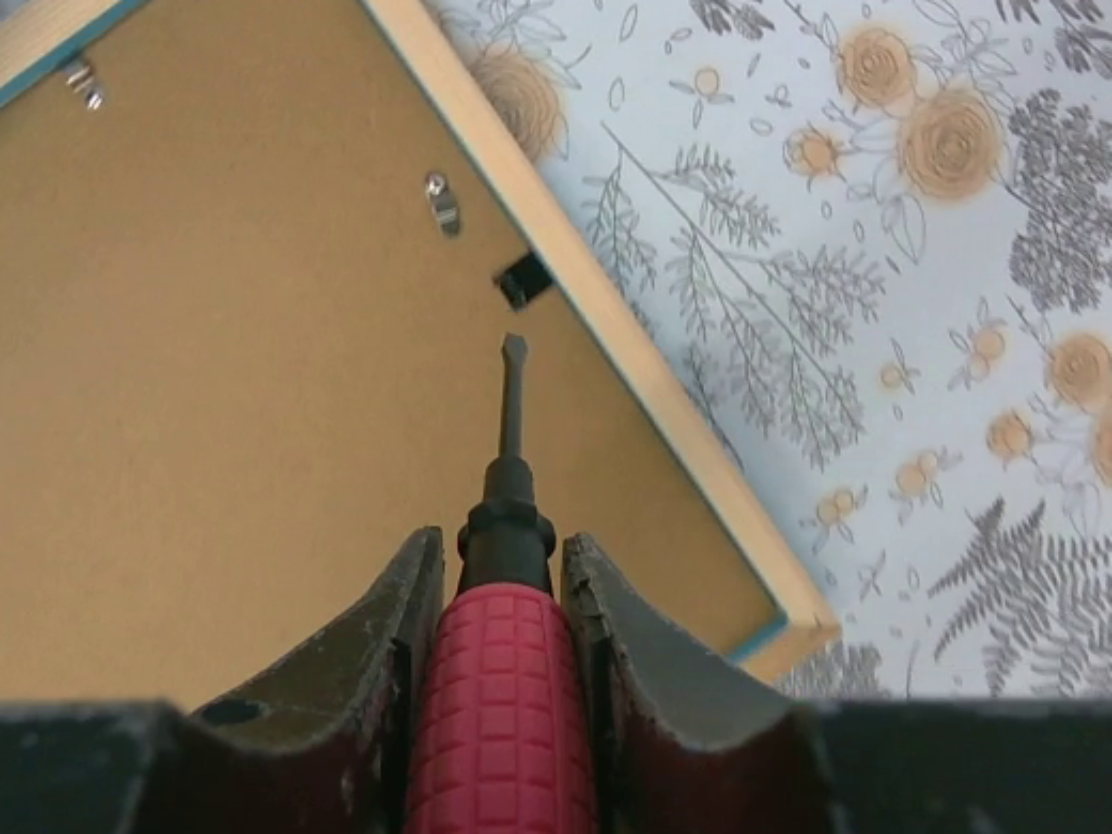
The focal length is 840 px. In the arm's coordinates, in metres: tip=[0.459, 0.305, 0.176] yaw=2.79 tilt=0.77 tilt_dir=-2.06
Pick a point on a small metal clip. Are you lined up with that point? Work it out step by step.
Small metal clip: at (82, 80)
Spot straight below the gripper: (501, 550)
Offset right in the picture ≈ -0.117 m
Offset up in the picture ≈ 0.123 m
Picture right, in the arm's axes = (cos(yaw), sin(yaw)) = (cos(2.79), sin(2.79)) = (-0.939, 0.344)
Picture up, in the arm's axes = (-sin(yaw), cos(yaw)) = (-0.344, -0.939)
Move = offset right × picture right + offset up × picture up = -0.117 × (-0.939, 0.344) + 0.123 × (-0.344, -0.939) = (0.068, -0.156) m
Target = tip + move = (0.459, 0.305) + (0.068, -0.156) = (0.527, 0.149) m
Length of the move = √(0.068² + (-0.156)²) = 0.170 m
Lined up (within 0.02 m)? 0.170 ≥ 0.02, so no
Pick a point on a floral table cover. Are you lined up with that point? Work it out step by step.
Floral table cover: at (882, 176)
Spot straight below the gripper: (501, 550)
Offset right in the picture ≈ 0.164 m
Offset up in the picture ≈ 0.101 m
Picture right, in the arm's axes = (cos(yaw), sin(yaw)) = (cos(2.79), sin(2.79)) = (-0.939, 0.344)
Picture up, in the arm's axes = (-sin(yaw), cos(yaw)) = (-0.344, -0.939)
Move = offset right × picture right + offset up × picture up = 0.164 × (-0.939, 0.344) + 0.101 × (-0.344, -0.939) = (-0.189, -0.038) m
Target = tip + move = (0.459, 0.305) + (-0.189, -0.038) = (0.270, 0.267) m
Length of the move = √((-0.189)² + (-0.038)²) = 0.193 m
Lined up (within 0.02 m)? 0.193 ≥ 0.02, so no
